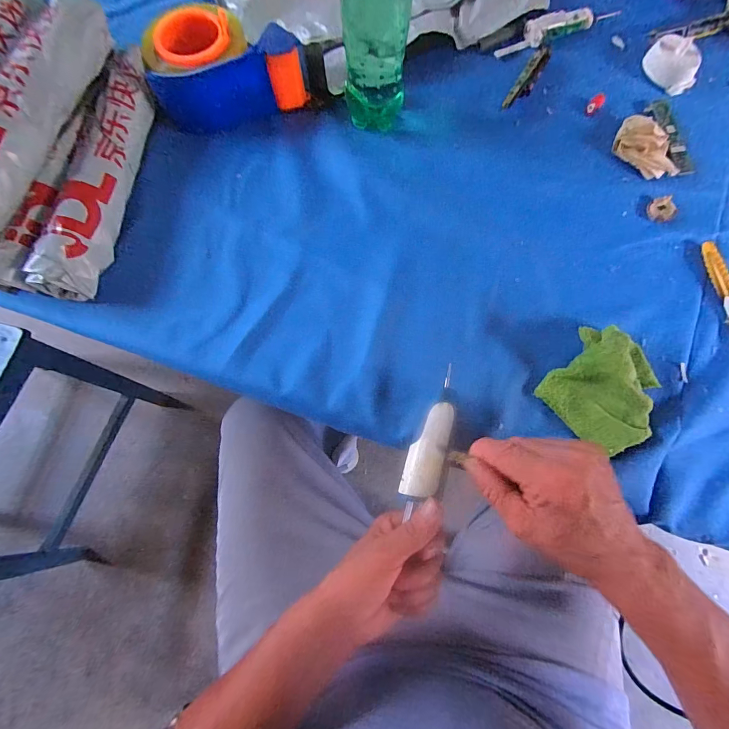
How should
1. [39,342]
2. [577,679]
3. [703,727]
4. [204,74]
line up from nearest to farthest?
[703,727], [577,679], [204,74], [39,342]

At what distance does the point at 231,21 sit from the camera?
38.9 centimetres

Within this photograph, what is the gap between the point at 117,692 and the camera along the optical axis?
31.91 inches

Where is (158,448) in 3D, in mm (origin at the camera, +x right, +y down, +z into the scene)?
(-532, 218, 966)

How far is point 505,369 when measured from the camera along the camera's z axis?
0.34m

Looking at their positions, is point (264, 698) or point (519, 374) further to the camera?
point (519, 374)

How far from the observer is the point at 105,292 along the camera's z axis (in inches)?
14.28

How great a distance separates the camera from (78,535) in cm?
83.9

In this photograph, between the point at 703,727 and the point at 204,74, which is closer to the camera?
the point at 703,727

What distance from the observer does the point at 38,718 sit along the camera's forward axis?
0.82 meters

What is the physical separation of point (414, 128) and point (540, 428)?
34.2 cm

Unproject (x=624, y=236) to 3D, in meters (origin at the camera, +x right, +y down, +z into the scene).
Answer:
(0.268, -0.131, 0.376)

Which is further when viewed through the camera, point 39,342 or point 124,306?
point 39,342

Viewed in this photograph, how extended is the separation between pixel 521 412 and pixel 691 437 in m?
0.14

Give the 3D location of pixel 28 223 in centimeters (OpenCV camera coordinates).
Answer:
(-30.5, -12.8, 34.4)

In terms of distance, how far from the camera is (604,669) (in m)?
0.35

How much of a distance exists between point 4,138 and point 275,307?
26.7cm

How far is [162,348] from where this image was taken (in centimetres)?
35.3

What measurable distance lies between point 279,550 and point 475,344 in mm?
306

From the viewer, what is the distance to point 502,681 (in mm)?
326

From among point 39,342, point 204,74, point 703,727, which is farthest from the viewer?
point 39,342

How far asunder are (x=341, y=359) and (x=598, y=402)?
0.762ft

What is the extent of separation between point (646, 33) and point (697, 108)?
0.12 m
